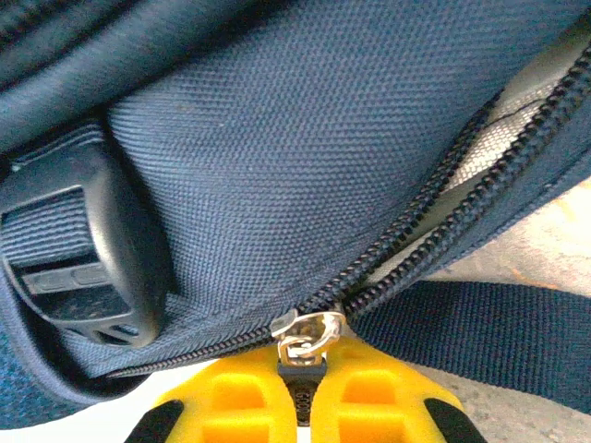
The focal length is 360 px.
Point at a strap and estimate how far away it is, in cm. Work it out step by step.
Pixel: (480, 323)
Opposite edges: (470, 377), (497, 284)
Span in the image = √((497 − 470)² + (377 − 284)²) = 97 px
Real span ≈ 2.5 cm
Distance = focal length × real span / span in the image = 360 × 2.5 / 97 = 9.3 cm
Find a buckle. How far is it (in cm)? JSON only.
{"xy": [84, 268], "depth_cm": 6.4}
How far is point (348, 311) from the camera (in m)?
0.07
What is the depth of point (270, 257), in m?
0.07
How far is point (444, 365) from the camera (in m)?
0.10
